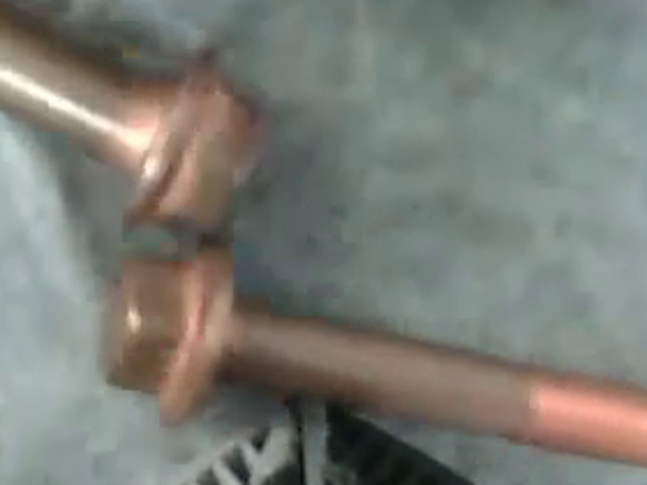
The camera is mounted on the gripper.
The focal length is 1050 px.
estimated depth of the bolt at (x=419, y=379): 12.2 centimeters
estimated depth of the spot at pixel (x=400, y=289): 12.8 centimeters
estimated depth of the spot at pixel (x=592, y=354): 13.3 centimeters
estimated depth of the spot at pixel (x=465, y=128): 12.7 centimeters
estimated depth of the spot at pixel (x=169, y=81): 11.0 centimeters
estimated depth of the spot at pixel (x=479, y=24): 12.5 centimeters
